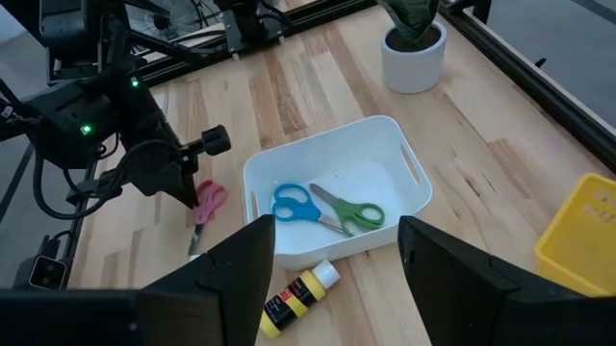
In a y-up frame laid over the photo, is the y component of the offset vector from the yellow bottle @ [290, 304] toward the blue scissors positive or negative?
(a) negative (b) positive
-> b
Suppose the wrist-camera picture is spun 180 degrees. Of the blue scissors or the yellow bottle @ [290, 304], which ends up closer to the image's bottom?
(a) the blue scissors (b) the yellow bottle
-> a
